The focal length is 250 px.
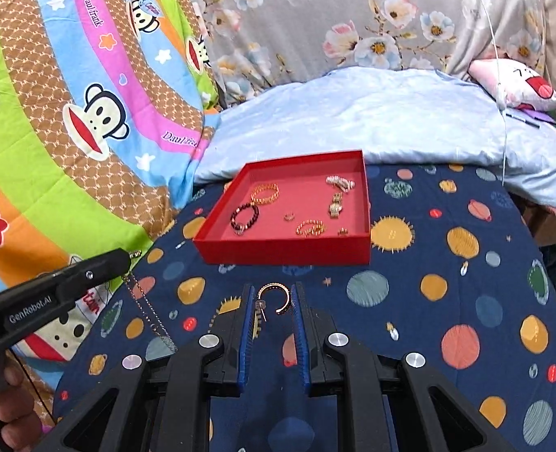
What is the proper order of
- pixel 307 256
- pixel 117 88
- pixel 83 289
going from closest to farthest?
pixel 83 289 < pixel 307 256 < pixel 117 88

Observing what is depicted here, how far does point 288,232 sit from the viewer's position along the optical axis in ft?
1.276

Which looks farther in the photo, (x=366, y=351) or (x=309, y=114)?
(x=309, y=114)

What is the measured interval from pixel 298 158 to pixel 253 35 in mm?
916

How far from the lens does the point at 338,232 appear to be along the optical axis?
35.5 centimetres

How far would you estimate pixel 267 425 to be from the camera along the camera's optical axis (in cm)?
18.2

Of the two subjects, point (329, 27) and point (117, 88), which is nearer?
point (117, 88)

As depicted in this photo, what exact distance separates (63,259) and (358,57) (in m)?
1.298

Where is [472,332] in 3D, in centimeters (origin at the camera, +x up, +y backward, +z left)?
(-11.0, -18.9, -20.5)

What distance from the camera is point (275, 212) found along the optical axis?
439mm

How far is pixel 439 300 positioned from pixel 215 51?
1.337 meters

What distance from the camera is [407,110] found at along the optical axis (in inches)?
24.51

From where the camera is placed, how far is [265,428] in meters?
0.180

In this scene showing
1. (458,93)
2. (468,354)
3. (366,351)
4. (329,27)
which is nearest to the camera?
(366,351)

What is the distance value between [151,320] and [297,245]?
0.766 ft

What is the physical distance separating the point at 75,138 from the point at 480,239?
0.800 metres

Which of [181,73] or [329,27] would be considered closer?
[181,73]

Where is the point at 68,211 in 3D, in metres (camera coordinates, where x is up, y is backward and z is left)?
(0.029, -0.356, 0.396)

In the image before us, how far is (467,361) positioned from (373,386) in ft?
0.707

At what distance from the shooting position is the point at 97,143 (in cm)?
47.6

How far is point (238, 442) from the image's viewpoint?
171 millimetres

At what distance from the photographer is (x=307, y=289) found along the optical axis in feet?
0.978

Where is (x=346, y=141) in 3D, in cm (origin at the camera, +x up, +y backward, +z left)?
(18.4, -52.0, -15.1)
